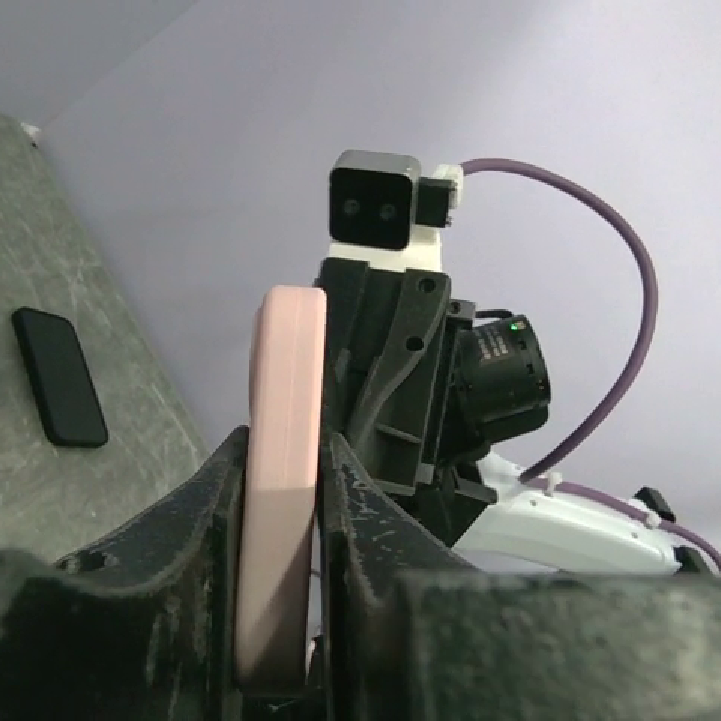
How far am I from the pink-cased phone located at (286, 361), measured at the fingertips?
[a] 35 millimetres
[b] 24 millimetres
a
